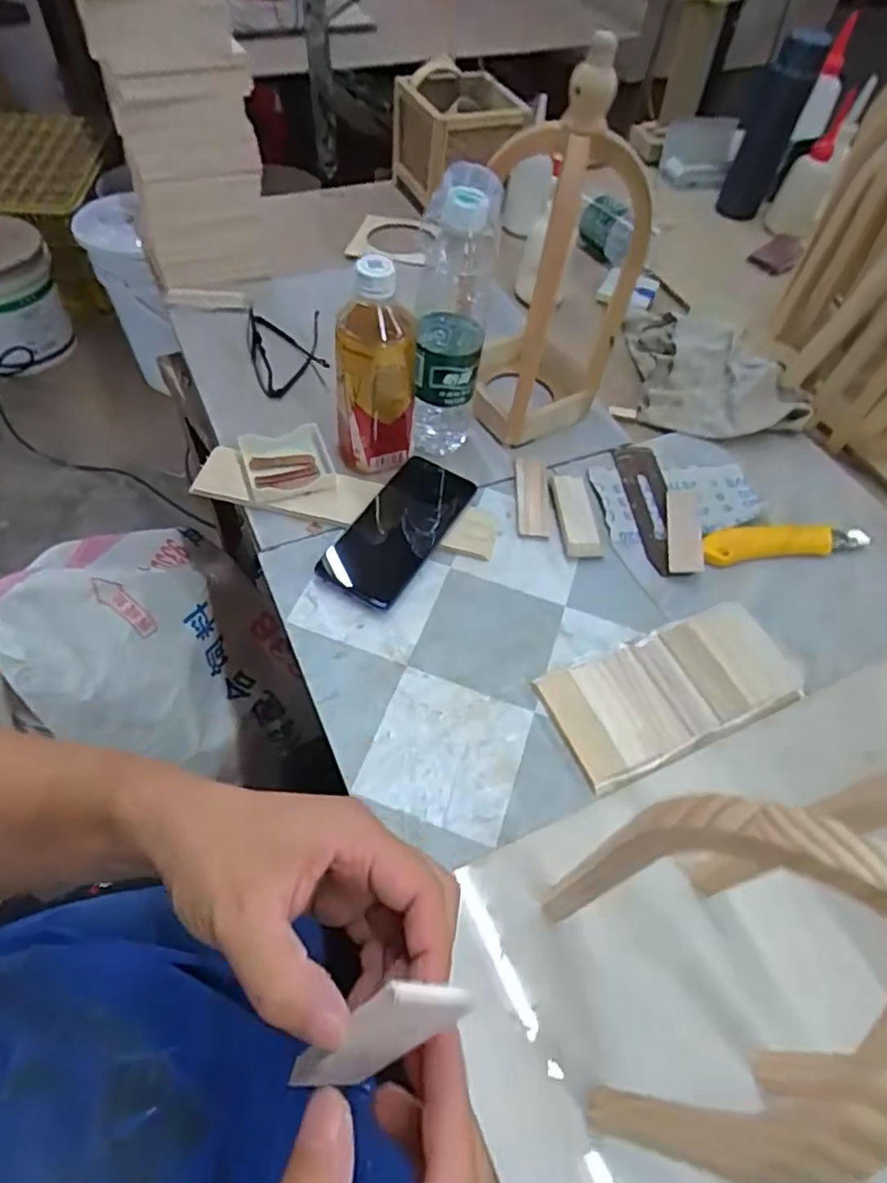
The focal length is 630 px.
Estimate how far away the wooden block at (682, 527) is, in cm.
59.8
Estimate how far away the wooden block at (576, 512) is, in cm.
59.3
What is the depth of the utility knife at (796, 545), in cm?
59.6
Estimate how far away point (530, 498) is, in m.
0.602
